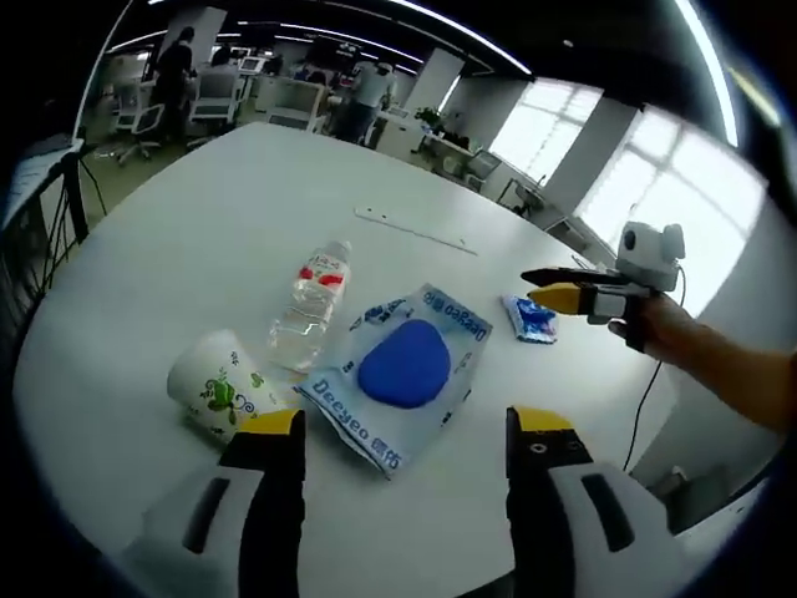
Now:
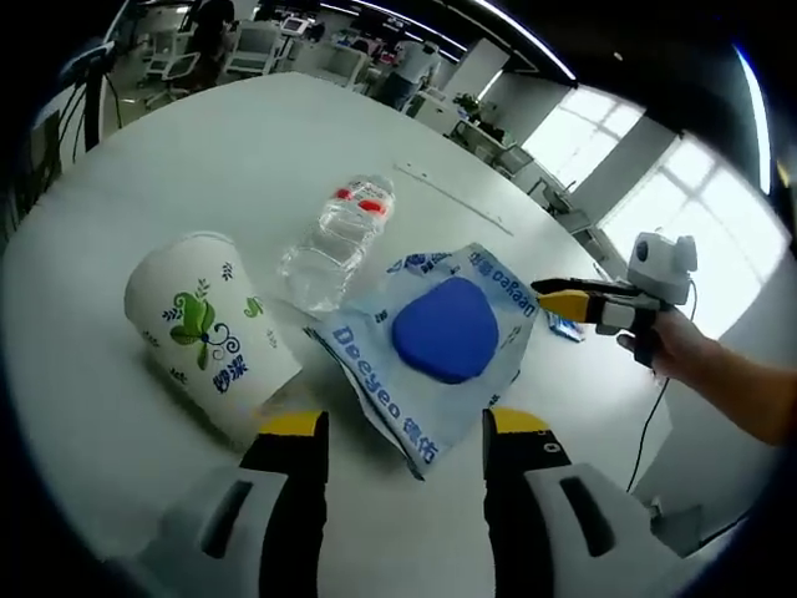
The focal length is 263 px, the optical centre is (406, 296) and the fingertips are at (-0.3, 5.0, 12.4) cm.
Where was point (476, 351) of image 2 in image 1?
[430, 379]
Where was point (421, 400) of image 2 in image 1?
[386, 424]
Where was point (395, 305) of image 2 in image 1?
[359, 355]
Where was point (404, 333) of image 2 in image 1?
[368, 376]
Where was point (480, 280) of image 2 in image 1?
[432, 317]
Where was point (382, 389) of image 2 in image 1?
[353, 420]
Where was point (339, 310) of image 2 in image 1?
[315, 368]
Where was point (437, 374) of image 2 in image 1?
[398, 403]
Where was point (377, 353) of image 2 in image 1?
[348, 394]
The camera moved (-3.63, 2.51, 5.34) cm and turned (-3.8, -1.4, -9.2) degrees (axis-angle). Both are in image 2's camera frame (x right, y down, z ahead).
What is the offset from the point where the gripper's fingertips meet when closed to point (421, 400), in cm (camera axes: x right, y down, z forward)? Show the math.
In image 1: (386, 424)
Lens distortion: too large to triangulate
Depth by eye: about 15.0 cm
Right of the camera: about 0.9 cm
Down from the camera: about 6.3 cm
Offset = (right, down, depth) - fingertips = (0.9, 6.3, 15.0) - (-0.3, 5.0, 12.4) = (1.2, 1.3, 2.6) cm
Is that point where the fingertips would close? no
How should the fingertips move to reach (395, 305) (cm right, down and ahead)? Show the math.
In image 1: (359, 355)
Lens distortion: too large to triangulate
Depth by eye: about 18.0 cm
Right of the camera = (x - centre x) * depth / focal length = (395 - 406) * 18.0 / 263 = -0.8 cm
Down from the camera = (y - centre y) * depth / focal length = (305 - 296) * 18.0 / 263 = 0.6 cm
Offset = (right, down, depth) - fingertips = (-0.8, 0.6, 18.0) - (-0.3, 5.0, 12.4) = (-0.5, -4.4, 5.6) cm
Is that point where the fingertips would close? no
